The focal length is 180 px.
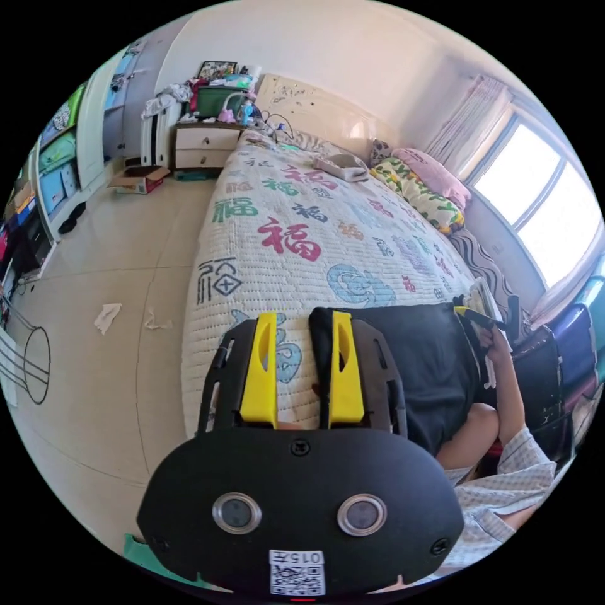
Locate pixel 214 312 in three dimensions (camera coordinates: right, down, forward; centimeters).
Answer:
(-10.4, 0.6, 18.7)

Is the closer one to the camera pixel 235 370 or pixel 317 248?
pixel 235 370

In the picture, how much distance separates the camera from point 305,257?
0.932 ft

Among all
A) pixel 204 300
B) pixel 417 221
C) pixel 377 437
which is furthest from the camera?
pixel 417 221

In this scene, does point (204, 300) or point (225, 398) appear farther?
point (204, 300)

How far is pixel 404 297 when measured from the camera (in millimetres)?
344

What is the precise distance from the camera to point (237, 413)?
0.199 feet

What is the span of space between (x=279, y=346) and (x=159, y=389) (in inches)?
22.53

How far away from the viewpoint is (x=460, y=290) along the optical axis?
552 millimetres

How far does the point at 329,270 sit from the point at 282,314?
5.12 inches

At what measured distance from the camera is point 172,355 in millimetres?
508

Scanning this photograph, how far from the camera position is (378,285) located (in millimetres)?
328

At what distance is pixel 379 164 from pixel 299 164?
1.163 m

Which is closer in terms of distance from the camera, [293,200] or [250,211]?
[250,211]

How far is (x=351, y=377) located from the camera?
0.244 feet

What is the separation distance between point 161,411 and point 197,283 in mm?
524

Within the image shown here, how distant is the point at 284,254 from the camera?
26.8cm

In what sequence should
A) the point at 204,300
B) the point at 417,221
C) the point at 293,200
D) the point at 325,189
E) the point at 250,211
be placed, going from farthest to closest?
1. the point at 417,221
2. the point at 325,189
3. the point at 293,200
4. the point at 250,211
5. the point at 204,300

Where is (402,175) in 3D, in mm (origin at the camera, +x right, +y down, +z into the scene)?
(855, -1162, 1149)

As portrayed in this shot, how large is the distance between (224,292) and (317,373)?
0.473 ft

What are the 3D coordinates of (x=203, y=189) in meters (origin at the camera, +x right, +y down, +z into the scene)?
(-0.764, -0.893, 1.024)

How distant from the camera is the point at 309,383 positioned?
172 mm

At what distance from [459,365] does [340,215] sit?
0.458m
